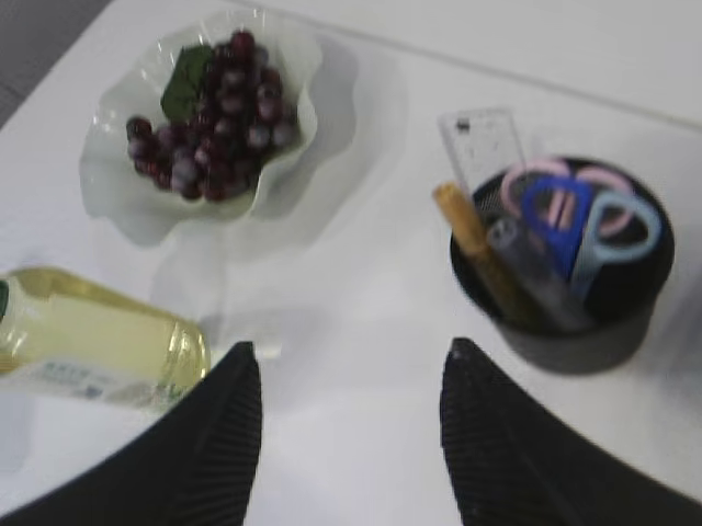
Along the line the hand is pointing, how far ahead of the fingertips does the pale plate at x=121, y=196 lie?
312 millimetres.
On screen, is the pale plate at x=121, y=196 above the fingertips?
Yes.
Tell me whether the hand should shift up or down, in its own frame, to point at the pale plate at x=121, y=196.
Down.
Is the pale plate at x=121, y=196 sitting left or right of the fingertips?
Left.
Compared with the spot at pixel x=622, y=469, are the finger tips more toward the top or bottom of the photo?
Top.
